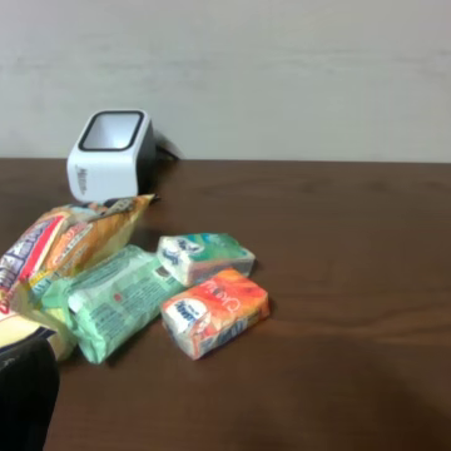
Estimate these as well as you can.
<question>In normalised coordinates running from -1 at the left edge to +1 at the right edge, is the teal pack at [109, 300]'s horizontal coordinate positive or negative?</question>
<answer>Negative.</answer>
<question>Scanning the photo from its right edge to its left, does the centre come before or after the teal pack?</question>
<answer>Before.</answer>
